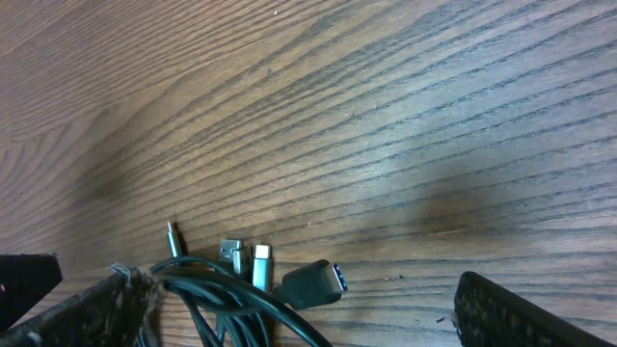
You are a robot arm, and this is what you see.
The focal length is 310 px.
distance camera the small connector at pixel 313,287
Report lengths in centimetres. Answer: About 9.5 cm
What move in the plane normal to the approach direction makes the tool tip face the small connector at pixel 313,287 head-on? Report lengths in centimetres. Answer: Right by 0.3 cm; down by 0.0 cm
